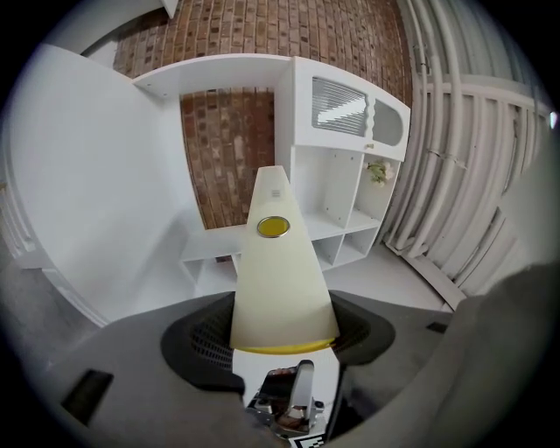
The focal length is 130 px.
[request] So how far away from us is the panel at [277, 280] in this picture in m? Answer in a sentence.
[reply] Looking through the camera, the panel at [277, 280] is about 0.095 metres away.
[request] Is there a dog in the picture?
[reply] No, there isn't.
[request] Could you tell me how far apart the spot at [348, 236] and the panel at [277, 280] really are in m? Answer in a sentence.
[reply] Measured in 3D, the distance from the spot at [348, 236] to the panel at [277, 280] is 1.113 metres.
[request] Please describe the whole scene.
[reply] A white unit with open shelves and cabinet doors stands in front of a red-brown brick wall, with a few pale flowers on one shelf. White pipes run up the wall on the right and a large white panel is on the left. In the foreground is a cream-colored tapered piece with a yellow oval mark, along with dark gripper parts.
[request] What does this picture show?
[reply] It shows a wide-angle view from a gripper facing a white shelving unit set against a brick wall.
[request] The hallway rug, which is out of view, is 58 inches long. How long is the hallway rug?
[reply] The hallway rug is 58 inches long.
